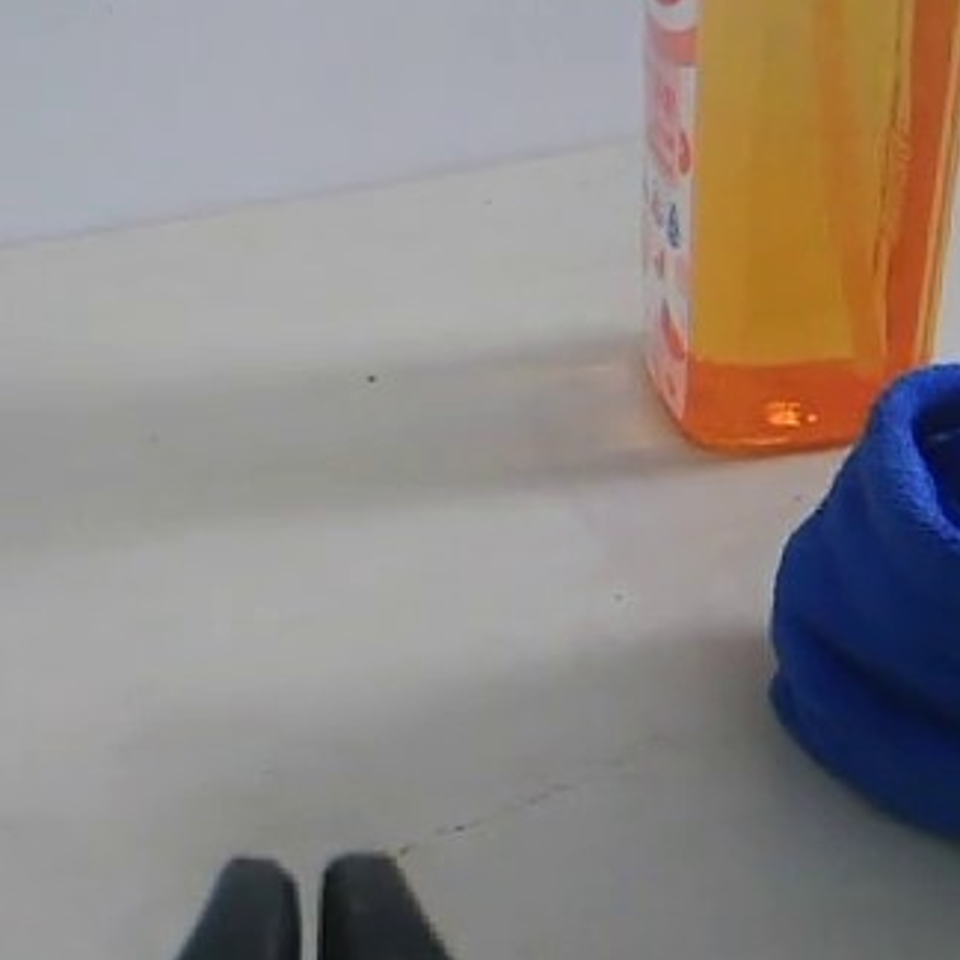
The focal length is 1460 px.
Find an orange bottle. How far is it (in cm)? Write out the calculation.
Location: (810, 40)
Edges: (647, 185), (952, 185)
Size in the image = 952 - 647 = 305 px
Real size ≈ 8.5 cm
Depth = focal length · real size / size in the image = 1460 · 8.5 / 305 = 40.7 cm
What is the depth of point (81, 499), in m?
0.488
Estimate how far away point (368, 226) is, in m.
0.638
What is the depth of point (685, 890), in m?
0.326
